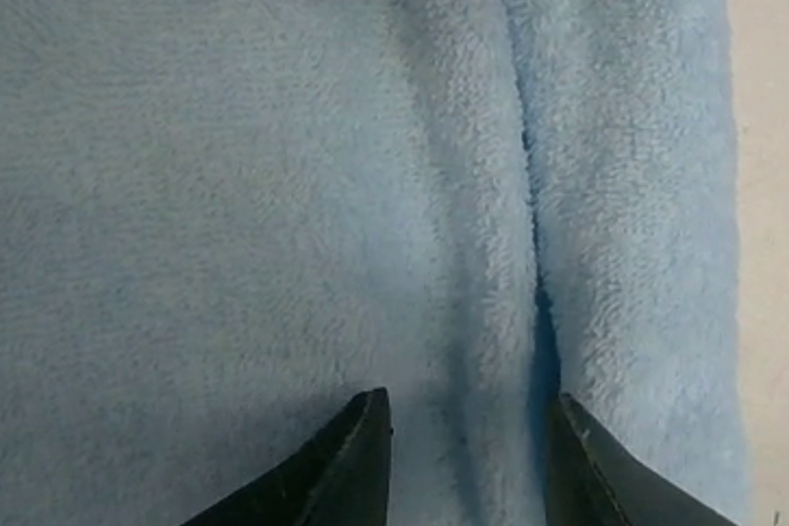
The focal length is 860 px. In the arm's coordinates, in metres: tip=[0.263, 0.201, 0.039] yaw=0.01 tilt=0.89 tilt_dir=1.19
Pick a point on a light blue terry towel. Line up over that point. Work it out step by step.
Light blue terry towel: at (190, 114)
Where the gripper would land: (416, 394)
Offset right in the picture ≈ -0.042 m
Offset up in the picture ≈ 0.051 m
Picture right, in the arm's axes = (cos(yaw), sin(yaw)) = (cos(0.01), sin(0.01)) = (1.000, 0.010)
Picture up, in the arm's axes = (-sin(yaw), cos(yaw)) = (-0.010, 1.000)
Move = offset right × picture right + offset up × picture up = -0.042 × (1.000, 0.010) + 0.051 × (-0.010, 1.000) = (-0.043, 0.051) m
Target = tip + move = (0.263, 0.201) + (-0.043, 0.051) = (0.220, 0.252) m
Distance to move = √((-0.043)² + 0.051²) = 0.067 m
Lined up already (within 0.02 m)? 0.067 ≥ 0.02, so no
